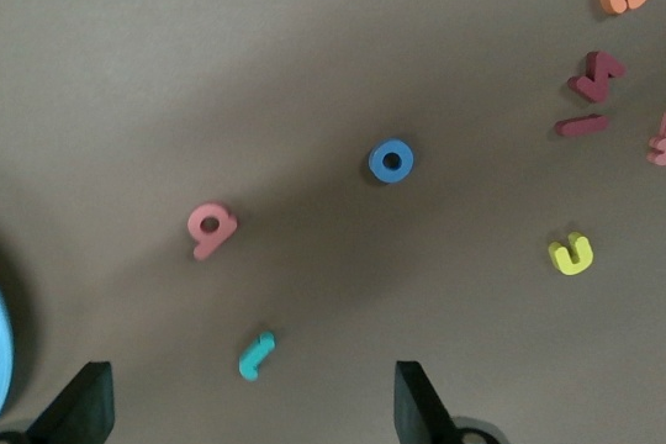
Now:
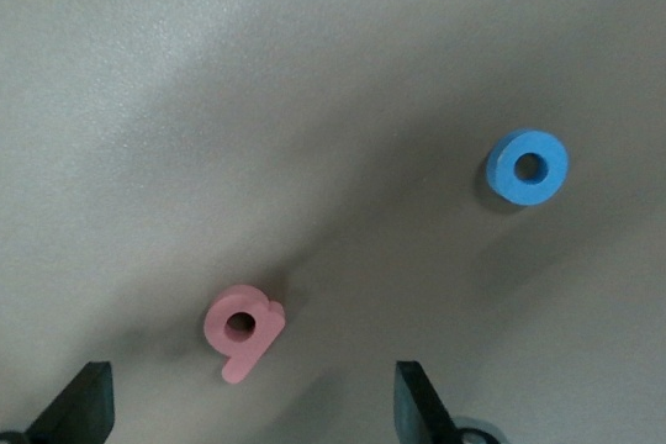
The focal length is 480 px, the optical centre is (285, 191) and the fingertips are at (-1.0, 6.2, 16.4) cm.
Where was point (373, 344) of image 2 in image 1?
[292, 253]
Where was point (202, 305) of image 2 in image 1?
[189, 209]
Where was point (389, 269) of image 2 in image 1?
[305, 207]
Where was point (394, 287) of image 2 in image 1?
[306, 219]
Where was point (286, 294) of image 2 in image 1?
[240, 210]
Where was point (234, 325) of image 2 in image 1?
[206, 224]
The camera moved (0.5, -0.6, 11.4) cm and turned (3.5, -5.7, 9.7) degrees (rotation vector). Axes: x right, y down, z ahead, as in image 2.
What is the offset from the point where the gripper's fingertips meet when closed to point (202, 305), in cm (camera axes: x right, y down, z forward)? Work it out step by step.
In image 1: (189, 209)
Lens distortion: small
With the camera's turn undone = (189, 209) rotated by (-3.5, 5.7, -9.7) degrees = (244, 250)
Disparity in y = 250 - 305 = -55 px
Pixels from centre = 250 - 191 = 59 px
Depth = (focal length * move down - pixels from centre * move ahead) / disparity = (480 * (-0.6) - 59 * 11.4) / (-55) = (-288 - 672.6) / (-55) = -960.6 / (-55) = 17.5 cm
Right of the camera = (x - centre x) * depth / focal length = (202 - 285) * 17.5 / 480 = -3.0 cm
Down from the camera = (y - centre y) * depth / focal length = (305 - 191) * 17.5 / 480 = 4.2 cm
Offset = (right, down, depth) - fingertips = (-3.0, 4.2, 17.5) - (-1.0, 6.2, 16.4) = (-2.0, -2.0, 1.1) cm
Would closing now pinch that exact spot? no
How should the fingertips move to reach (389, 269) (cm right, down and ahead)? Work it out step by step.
In image 1: (305, 207)
Lens distortion: small
With the camera's turn undone = (305, 207) rotated by (-3.5, 5.7, -9.7) degrees = (358, 229)
Disparity in y = 229 - 269 = -40 px
Pixels from centre = 229 - 191 = 38 px
Depth = (focal length * move down - pixels from centre * move ahead) / disparity = (480 * (-0.6) - 38 * 11.4) / (-40) = (-288 - 433.2) / (-40) = -721.2 / (-40) = 18.0 cm
Right of the camera = (x - centre x) * depth / focal length = (389 - 285) * 18.0 / 480 = 3.9 cm
Down from the camera = (y - centre y) * depth / focal length = (269 - 191) * 18.0 / 480 = 2.9 cm
Offset = (right, down, depth) - fingertips = (3.9, 2.9, 18.0) - (-1.0, 6.2, 16.4) = (4.9, -3.3, 1.6) cm
Would closing now pinch that exact spot? no
